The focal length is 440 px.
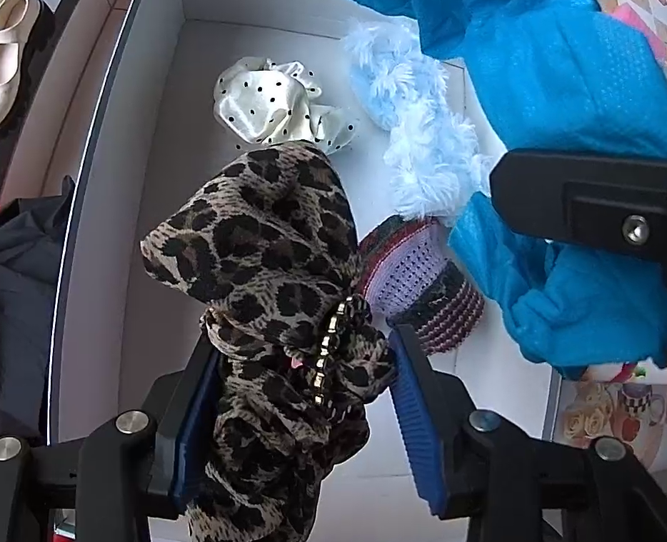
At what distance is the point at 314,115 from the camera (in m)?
0.204

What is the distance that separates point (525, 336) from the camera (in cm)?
8.6

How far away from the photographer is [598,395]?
29.3 cm

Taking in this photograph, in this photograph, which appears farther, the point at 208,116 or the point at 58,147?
the point at 58,147

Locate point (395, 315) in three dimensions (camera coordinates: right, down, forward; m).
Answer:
(0.031, 0.023, 0.222)

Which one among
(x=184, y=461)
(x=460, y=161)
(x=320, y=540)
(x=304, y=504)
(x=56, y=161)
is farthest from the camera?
(x=56, y=161)

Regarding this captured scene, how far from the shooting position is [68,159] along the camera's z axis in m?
0.729

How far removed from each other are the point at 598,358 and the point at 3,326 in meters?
0.467

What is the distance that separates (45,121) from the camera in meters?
0.647

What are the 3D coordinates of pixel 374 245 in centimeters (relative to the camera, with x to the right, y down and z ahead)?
(2.1, -1.3, 22.2)

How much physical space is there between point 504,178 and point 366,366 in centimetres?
5.4

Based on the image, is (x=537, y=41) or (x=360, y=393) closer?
(x=537, y=41)

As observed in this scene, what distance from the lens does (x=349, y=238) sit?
0.383 ft

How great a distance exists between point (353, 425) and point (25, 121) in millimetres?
757

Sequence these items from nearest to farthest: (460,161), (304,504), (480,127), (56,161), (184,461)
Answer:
(184,461), (304,504), (460,161), (480,127), (56,161)

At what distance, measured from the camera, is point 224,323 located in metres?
0.096

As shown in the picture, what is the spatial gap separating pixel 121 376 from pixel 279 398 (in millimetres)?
170

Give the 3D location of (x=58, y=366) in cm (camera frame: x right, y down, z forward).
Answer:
(-9.7, 3.7, 13.2)

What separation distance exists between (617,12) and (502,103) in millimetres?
404

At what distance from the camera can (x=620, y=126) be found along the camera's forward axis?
65 mm

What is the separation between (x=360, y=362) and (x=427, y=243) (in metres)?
0.128

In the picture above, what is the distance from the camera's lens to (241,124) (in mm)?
201

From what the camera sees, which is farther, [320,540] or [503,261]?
[320,540]
